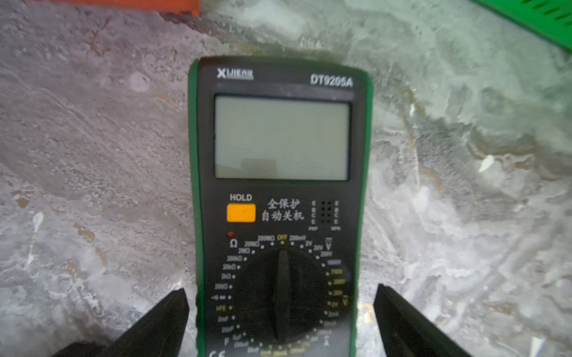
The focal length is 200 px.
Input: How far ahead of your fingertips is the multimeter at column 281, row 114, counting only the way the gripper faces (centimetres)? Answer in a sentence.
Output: Looking down the gripper's axis, the fingertips are behind the multimeter at column 281, row 114 by 3.2 cm.
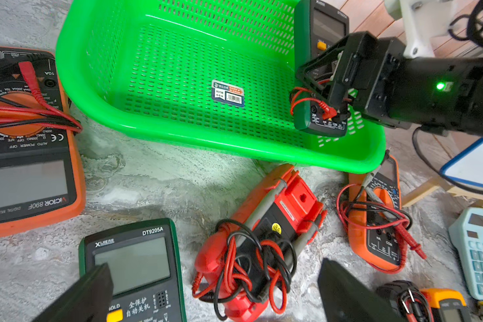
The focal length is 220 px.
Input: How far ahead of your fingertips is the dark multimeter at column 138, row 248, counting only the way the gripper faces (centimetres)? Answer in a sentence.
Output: Looking down the gripper's axis, the fingertips are behind the dark multimeter at column 138, row 248 by 8.2 cm.
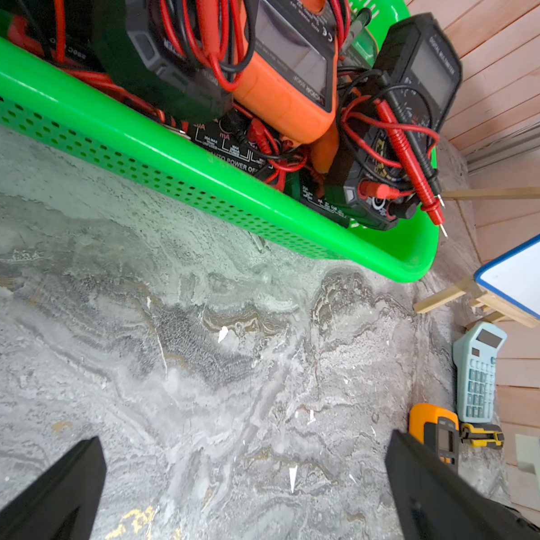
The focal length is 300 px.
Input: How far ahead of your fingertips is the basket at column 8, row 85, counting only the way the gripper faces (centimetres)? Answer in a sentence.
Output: Looking down the gripper's axis, the fingertips are behind the basket at column 8, row 85 by 4.4 cm.
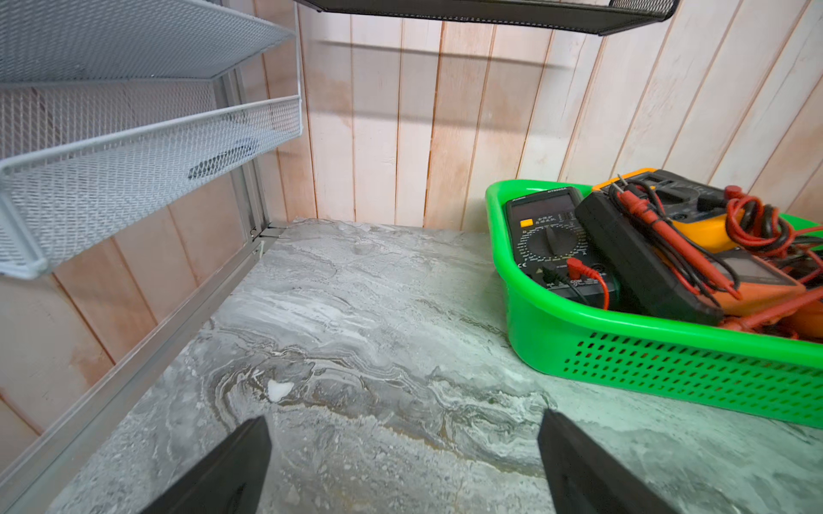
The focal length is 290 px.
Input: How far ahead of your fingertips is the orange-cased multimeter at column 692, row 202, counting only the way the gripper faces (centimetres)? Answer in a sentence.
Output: Looking down the gripper's axis, the fingertips are behind the orange-cased multimeter at column 692, row 202 by 18.2 cm.
